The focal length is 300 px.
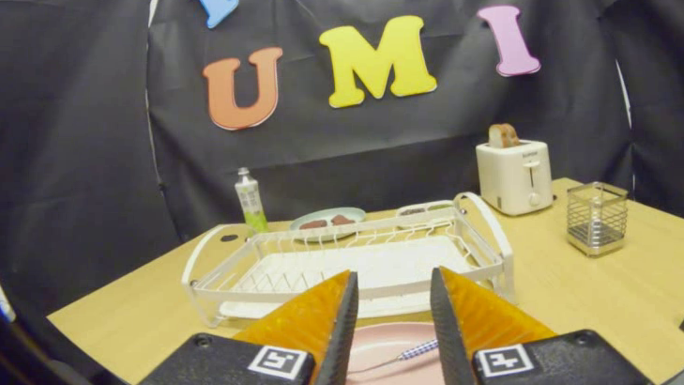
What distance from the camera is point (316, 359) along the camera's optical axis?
0.080m

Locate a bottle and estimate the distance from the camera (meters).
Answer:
[250,201], 0.758 meters

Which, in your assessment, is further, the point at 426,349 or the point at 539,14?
the point at 539,14

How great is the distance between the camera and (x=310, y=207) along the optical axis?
996mm

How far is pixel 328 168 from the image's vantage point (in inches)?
37.89

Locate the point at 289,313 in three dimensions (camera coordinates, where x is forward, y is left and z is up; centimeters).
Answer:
(11.0, 2.3, -5.5)

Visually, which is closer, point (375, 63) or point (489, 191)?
point (489, 191)

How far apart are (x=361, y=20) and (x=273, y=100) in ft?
1.418

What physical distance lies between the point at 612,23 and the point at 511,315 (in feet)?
3.999

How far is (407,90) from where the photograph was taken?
879 mm

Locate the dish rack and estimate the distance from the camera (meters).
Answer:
(360, 262), 0.506 meters

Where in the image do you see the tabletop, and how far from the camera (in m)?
(632, 285), 0.209 m

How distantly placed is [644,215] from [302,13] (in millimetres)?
1182

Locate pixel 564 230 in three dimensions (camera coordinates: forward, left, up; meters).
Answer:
(0.435, -0.391, -0.096)

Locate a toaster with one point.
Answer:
[513,176]

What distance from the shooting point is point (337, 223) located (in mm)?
790

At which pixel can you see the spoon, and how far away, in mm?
(404, 355), 238 mm

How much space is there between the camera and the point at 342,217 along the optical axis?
32.63 inches

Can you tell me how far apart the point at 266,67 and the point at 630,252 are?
3.687 ft

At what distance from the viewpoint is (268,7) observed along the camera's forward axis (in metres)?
0.889

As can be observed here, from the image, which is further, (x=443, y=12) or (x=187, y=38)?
(x=187, y=38)

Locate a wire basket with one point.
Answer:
[597, 218]

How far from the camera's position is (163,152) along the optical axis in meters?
1.053
